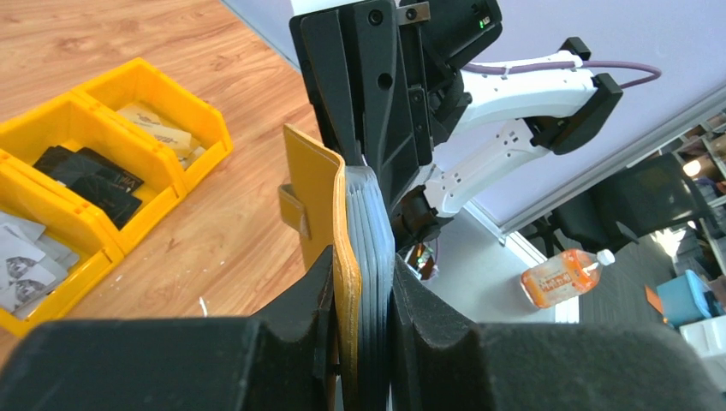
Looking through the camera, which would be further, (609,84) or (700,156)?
(700,156)

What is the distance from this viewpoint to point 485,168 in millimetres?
554

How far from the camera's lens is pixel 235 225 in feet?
1.874

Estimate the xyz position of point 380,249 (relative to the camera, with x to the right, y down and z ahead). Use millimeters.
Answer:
(3, 12, 107)

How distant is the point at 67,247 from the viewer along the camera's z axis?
1.410ft

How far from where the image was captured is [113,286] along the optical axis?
1.450ft

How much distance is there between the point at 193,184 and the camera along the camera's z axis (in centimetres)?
53.4

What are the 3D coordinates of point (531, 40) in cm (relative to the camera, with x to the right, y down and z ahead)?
(31.4, -32.8, 71.2)

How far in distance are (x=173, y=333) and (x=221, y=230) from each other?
56.0cm

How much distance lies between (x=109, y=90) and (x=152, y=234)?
21.1 cm

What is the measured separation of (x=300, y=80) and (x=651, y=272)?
422.1 cm

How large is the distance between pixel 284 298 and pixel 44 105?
517mm

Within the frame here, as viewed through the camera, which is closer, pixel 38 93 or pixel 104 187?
pixel 104 187

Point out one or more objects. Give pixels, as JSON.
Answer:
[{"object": "holder", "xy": [318, 196]}]

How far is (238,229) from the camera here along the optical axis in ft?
1.875

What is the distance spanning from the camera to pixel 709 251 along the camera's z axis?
152.52 inches

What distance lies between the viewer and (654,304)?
3308 mm

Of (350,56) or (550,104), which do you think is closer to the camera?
(350,56)
